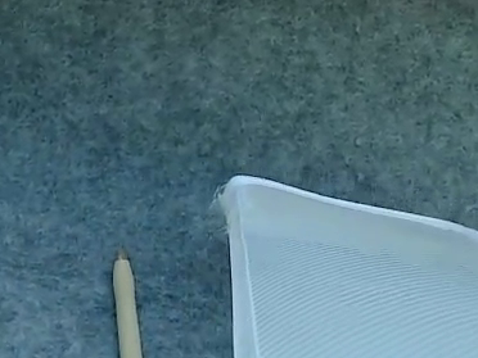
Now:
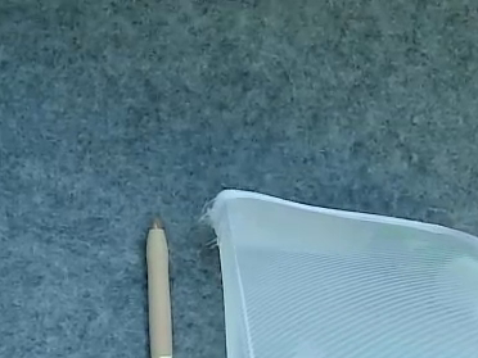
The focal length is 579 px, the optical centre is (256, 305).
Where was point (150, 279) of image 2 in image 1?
[118, 307]
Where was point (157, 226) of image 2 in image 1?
[122, 257]
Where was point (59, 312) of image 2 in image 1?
[34, 344]
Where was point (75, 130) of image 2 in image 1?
[40, 173]
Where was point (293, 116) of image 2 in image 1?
[244, 146]
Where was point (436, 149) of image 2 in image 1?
[379, 168]
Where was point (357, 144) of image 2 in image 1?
[306, 168]
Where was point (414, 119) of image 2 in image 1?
[356, 142]
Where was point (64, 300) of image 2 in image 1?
[38, 333]
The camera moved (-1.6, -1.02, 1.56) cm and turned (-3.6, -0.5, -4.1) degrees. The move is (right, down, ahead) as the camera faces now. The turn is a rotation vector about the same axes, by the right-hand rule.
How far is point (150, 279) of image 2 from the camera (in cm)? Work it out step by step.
Same point in image 1: (118, 307)
Lens distortion: small
Without the rotation = (118, 307) rotated by (3.6, 0.5, 4.1) degrees = (125, 261)
Shift in x = 125 − 150 = -25 px
Pixels from centre = 125 − 256 = -131 px
Depth = (focal length × move right − pixels from centre × move ahead) ÷ shift = (579 × (-1.6) − (-131) × 1.56) ÷ (-25) = (-926.4 − (-204.36)) ÷ (-25) = -722.04 ÷ (-25) = 28.9 cm
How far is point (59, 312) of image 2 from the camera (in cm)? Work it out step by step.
Same point in image 1: (34, 344)
Lens distortion: small
Without the rotation = (34, 344) rotated by (3.6, 0.5, 4.1) degrees = (39, 292)
Shift in x = 39 − 59 = -20 px
Pixels from centre = 39 − 256 = -217 px
Depth = (focal length × move right − pixels from centre × move ahead) ÷ shift = (579 × (-1.6) − (-217) × 1.56) ÷ (-20) = (-926.4 − (-338.52)) ÷ (-20) = -587.88 ÷ (-20) = 29.4 cm
